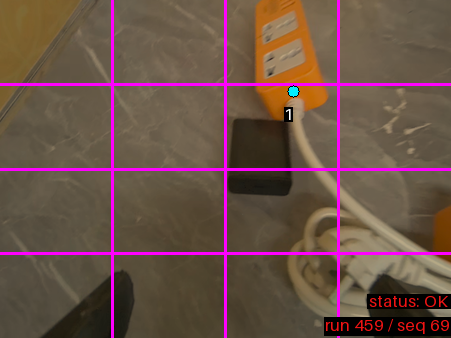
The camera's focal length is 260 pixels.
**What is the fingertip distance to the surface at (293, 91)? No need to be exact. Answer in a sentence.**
The surface at (293, 91) is located 143 mm from the end effector's fingertips.

